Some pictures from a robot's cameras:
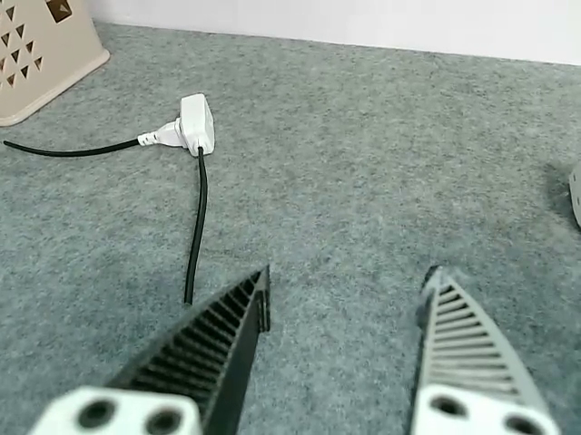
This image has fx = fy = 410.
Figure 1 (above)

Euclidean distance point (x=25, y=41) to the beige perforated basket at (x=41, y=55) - 0.7in
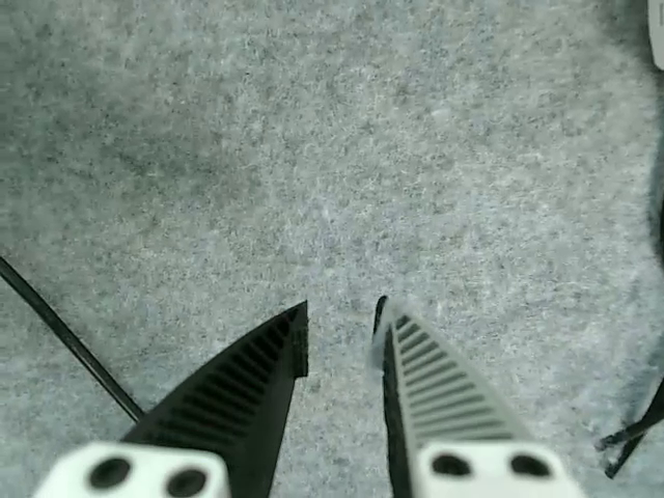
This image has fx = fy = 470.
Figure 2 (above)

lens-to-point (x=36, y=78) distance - 7.0in
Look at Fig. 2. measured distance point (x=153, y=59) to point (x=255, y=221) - 2.7in
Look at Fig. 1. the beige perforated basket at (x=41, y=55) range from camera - 14.4in
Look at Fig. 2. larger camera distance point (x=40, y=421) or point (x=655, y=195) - Point (x=40, y=421)
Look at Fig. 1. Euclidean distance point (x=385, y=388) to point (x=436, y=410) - 5.5in
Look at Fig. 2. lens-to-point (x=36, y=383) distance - 8.4in
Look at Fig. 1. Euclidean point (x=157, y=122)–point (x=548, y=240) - 12.2in
